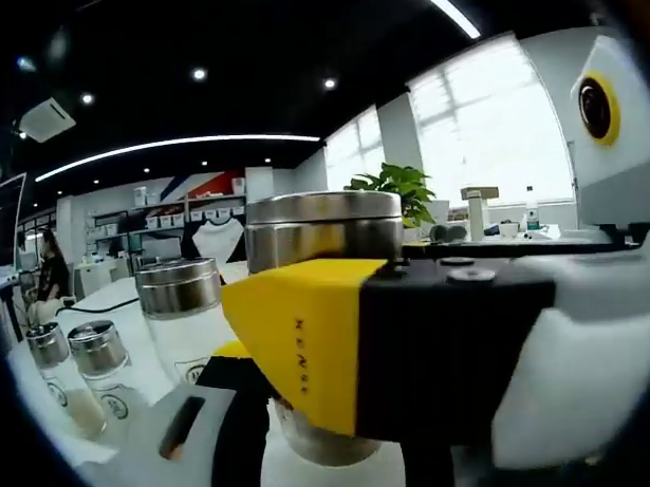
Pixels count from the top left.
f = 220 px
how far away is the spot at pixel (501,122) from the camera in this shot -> around 1.38 metres
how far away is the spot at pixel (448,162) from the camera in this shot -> around 2.07 metres
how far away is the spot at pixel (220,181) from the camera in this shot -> around 4.70 metres
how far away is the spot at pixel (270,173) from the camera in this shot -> around 5.17 metres
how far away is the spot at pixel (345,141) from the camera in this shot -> around 3.72 metres
